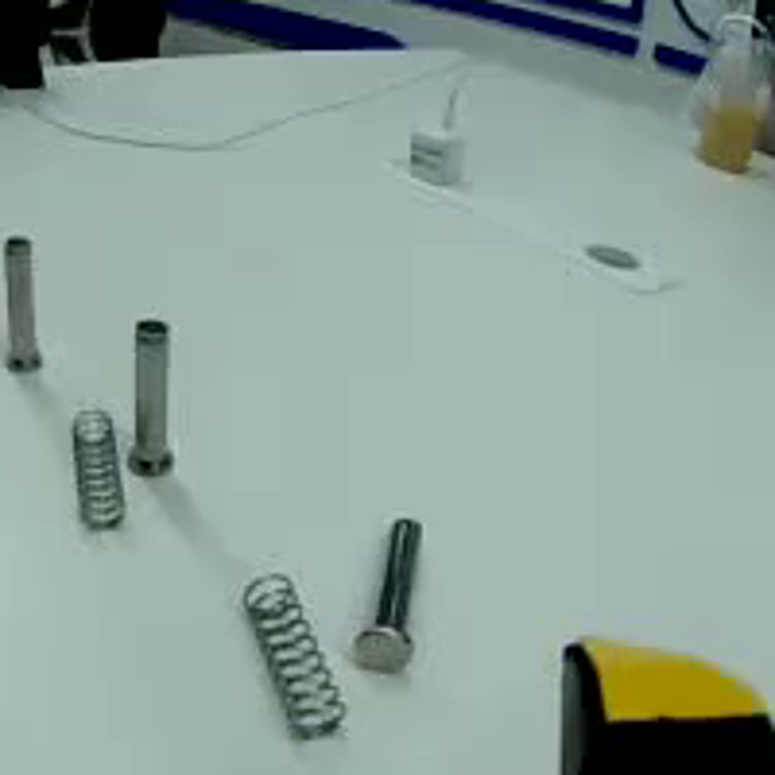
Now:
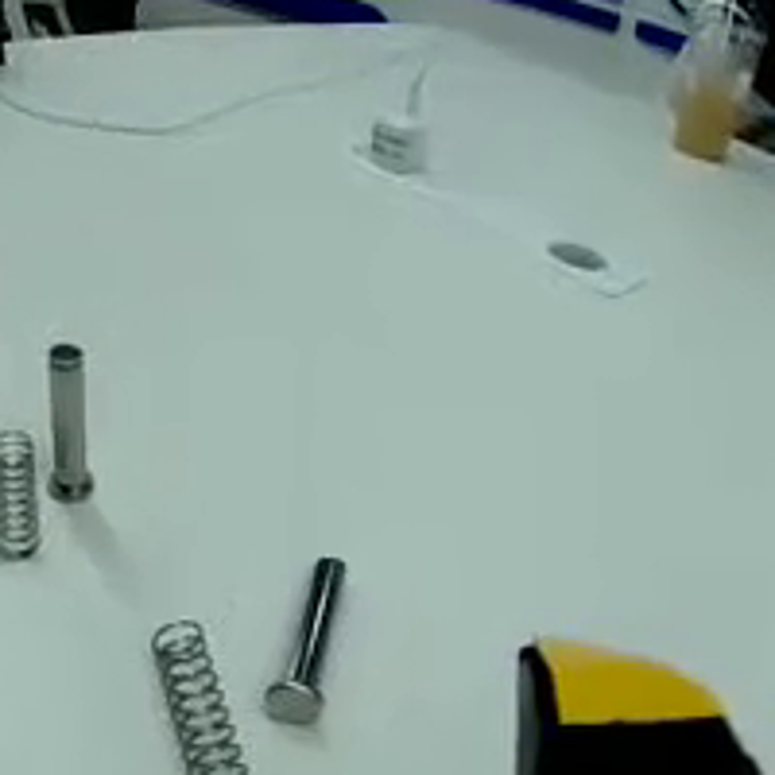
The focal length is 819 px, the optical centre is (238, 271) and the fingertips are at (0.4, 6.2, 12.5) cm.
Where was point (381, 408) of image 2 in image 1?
[439, 392]
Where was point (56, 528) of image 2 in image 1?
[139, 500]
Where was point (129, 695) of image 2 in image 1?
[220, 651]
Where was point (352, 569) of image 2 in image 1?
[426, 530]
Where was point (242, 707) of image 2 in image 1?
[334, 654]
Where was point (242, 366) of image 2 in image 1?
[304, 354]
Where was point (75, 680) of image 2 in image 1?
[165, 638]
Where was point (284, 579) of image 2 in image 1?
[362, 542]
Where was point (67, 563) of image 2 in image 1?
[152, 532]
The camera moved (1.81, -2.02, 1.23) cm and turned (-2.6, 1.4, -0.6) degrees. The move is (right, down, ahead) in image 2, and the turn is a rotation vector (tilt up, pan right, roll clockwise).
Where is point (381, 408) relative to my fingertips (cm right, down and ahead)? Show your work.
In image 1: (439, 392)
Lens distortion: small
With the camera's turn undone = (439, 392) rotated by (2.6, -1.4, 0.6) degrees = (416, 356)
Disparity in y = 356 − 408 = -52 px
Pixels from centre = 356 − 271 = 85 px
Depth = (focal length × move down − pixels from centre × move ahead) / disparity = (819 × (-2.02) − 85 × 1.23) / (-52) = (-1654.38 − 104.55) / (-52) = -1758.93 / (-52) = 33.8 cm
Right of the camera ≈ 6.0 cm
Down from the camera ≈ 5.8 cm
From the fingertips = (right, down, depth) − fingertips = (6.0, 5.8, 33.8) − (0.4, 6.2, 12.5) = (5.6, -0.4, 21.3) cm
Between the fingers? no
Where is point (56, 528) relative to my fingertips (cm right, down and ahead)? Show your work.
In image 1: (139, 500)
Lens distortion: too large to triangulate
Estimated depth ≈ 26.3 cm
Right of the camera ≈ -6.2 cm
Down from the camera ≈ 8.7 cm
From the fingertips = (right, down, depth) − fingertips = (-6.2, 8.7, 26.3) − (0.4, 6.2, 12.5) = (-6.6, 2.5, 13.8) cm
Between the fingers? no
